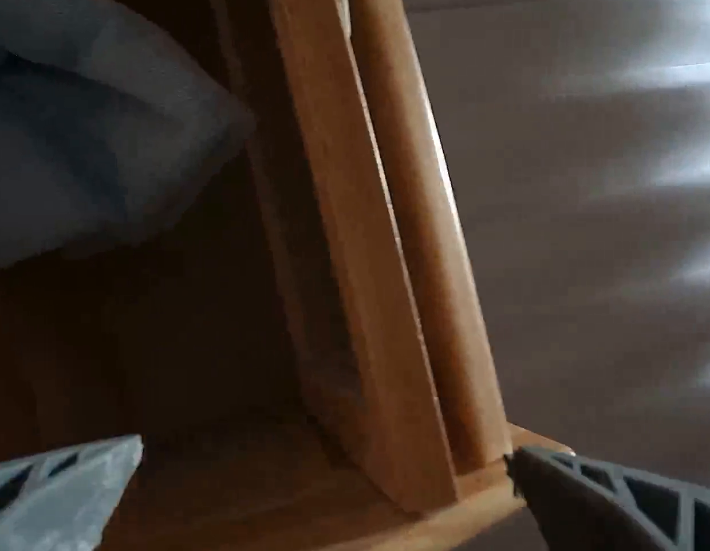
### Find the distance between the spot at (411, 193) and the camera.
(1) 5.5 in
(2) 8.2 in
(2) 8.2 in

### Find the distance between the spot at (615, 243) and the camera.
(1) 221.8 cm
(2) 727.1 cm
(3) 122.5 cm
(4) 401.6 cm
(3) 122.5 cm

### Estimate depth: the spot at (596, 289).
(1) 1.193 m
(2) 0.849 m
(1) 1.193 m

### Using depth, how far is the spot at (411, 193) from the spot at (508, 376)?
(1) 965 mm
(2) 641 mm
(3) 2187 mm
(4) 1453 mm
(1) 965 mm

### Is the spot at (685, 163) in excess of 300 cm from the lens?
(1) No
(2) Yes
(1) No

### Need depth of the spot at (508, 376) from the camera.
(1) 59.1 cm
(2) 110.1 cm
(2) 110.1 cm

